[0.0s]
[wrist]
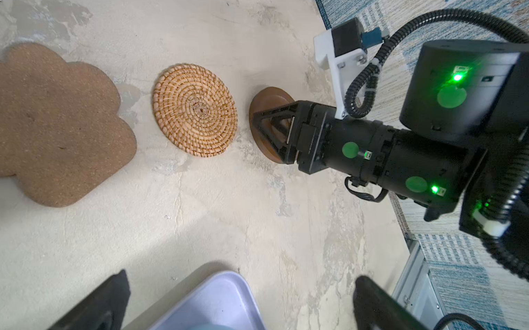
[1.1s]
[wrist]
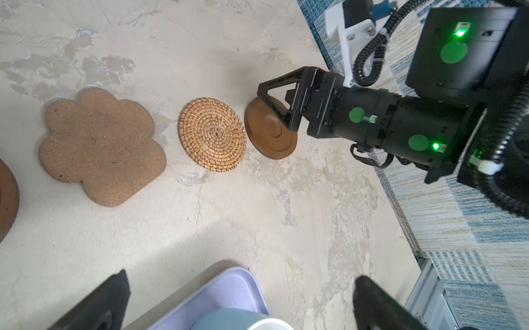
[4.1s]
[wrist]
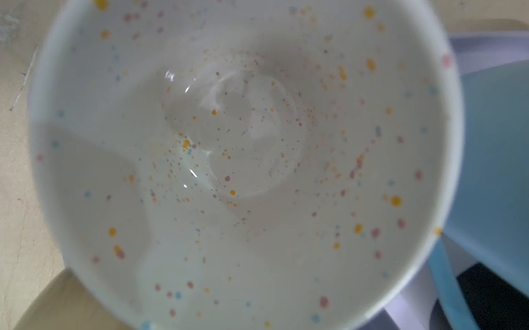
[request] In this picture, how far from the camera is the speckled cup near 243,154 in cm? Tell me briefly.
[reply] It's roughly 13.4 centimeters from the lens.
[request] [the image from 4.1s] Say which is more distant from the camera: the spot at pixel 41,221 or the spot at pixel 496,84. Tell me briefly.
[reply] The spot at pixel 41,221.
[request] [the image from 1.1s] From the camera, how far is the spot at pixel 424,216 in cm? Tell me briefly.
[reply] It's about 60.1 centimeters away.
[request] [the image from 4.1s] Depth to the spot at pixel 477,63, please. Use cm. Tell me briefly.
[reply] I'd estimate 14.8 centimeters.
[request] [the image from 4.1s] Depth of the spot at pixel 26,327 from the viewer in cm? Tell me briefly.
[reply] Around 8.0 centimeters.
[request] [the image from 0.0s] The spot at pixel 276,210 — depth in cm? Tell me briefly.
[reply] About 32.2 centimeters from the camera.
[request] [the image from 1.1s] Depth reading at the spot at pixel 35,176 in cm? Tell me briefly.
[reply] Maybe 19.8 centimeters.
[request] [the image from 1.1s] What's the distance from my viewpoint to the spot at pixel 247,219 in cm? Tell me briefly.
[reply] Looks like 32.9 centimeters.
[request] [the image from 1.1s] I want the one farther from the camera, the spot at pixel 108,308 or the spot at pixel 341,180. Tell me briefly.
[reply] The spot at pixel 341,180 lies farther out.
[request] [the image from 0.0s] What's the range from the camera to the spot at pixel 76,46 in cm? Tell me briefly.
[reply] About 19.5 centimeters from the camera.
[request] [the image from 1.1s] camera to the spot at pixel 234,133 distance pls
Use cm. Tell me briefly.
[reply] It's 35.2 centimeters away.
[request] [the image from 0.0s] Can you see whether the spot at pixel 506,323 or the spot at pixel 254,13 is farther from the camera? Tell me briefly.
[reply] the spot at pixel 506,323
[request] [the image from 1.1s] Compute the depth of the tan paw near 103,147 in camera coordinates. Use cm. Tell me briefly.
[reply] Maybe 23.4 centimeters.
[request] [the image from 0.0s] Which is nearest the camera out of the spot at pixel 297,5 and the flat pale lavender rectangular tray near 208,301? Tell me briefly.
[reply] It looks like the flat pale lavender rectangular tray near 208,301 is nearer.
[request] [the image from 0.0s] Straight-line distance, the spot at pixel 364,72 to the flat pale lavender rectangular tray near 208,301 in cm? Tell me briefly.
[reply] Close to 26.4 centimeters.
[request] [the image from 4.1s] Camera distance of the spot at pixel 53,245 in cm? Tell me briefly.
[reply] The spot at pixel 53,245 sits about 14.7 centimeters away.
